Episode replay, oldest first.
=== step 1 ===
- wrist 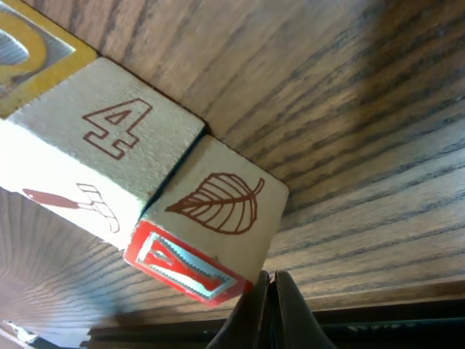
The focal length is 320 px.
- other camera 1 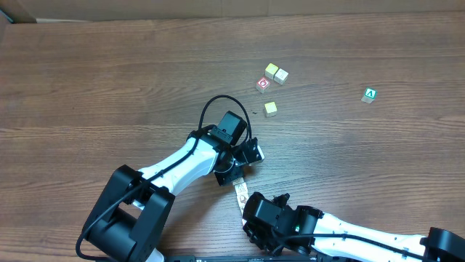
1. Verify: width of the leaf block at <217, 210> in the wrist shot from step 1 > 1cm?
Yes.
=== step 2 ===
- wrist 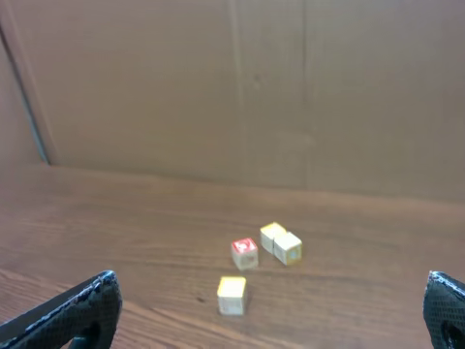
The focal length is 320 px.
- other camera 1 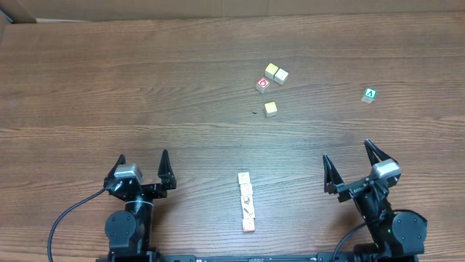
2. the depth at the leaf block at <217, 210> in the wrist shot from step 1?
7.4cm.
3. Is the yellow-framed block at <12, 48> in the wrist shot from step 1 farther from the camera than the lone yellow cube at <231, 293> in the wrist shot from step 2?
No.
